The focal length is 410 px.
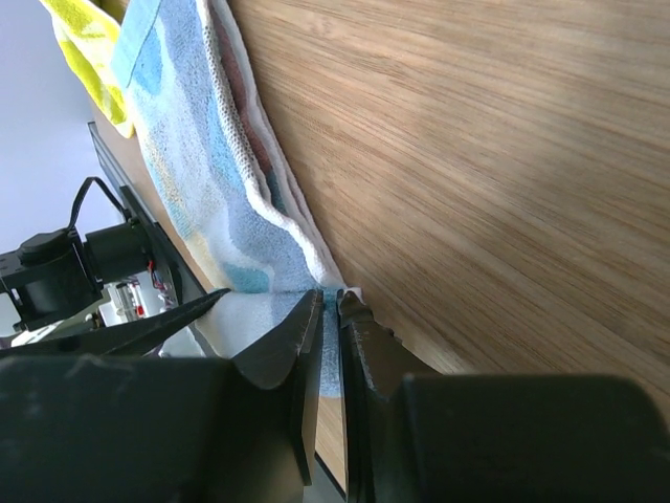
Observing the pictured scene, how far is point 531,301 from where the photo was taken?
0.09 meters

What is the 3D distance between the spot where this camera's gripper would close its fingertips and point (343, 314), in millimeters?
31

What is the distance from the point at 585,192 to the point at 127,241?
18.90 inches

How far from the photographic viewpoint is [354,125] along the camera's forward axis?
12.3 cm

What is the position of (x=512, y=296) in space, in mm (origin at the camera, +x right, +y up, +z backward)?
(41, -11, -96)

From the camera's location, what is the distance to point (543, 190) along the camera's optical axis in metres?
0.08

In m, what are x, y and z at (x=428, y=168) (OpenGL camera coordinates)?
(0.024, 0.021, -0.105)

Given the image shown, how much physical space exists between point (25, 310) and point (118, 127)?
201 millimetres

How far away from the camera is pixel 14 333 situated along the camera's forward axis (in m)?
0.39

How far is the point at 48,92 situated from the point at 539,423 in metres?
0.77

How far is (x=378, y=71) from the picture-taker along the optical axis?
108mm

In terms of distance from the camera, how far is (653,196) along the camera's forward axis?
6.7cm

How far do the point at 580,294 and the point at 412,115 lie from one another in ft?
0.18

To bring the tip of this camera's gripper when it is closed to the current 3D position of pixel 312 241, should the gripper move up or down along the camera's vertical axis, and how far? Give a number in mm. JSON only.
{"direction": "up", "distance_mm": 22}

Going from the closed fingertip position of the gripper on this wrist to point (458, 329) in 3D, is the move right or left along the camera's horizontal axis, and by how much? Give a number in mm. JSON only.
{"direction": "right", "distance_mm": 37}

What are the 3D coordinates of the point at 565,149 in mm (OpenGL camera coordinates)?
(43, 19, -76)

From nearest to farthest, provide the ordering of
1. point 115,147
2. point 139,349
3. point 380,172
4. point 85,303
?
1. point 380,172
2. point 139,349
3. point 85,303
4. point 115,147

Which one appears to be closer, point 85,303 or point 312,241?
point 312,241

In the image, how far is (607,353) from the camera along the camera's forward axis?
3.21 inches

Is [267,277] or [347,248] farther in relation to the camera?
[267,277]

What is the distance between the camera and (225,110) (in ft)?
0.52

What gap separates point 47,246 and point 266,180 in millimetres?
348

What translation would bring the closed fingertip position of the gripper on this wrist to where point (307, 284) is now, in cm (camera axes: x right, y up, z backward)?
(-0.9, 0.5, -1.2)

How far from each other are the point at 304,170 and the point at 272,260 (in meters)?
0.04

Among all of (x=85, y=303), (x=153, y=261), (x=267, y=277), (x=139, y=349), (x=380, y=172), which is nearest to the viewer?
(x=380, y=172)

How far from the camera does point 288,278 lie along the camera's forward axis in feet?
0.56

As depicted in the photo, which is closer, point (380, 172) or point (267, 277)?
point (380, 172)
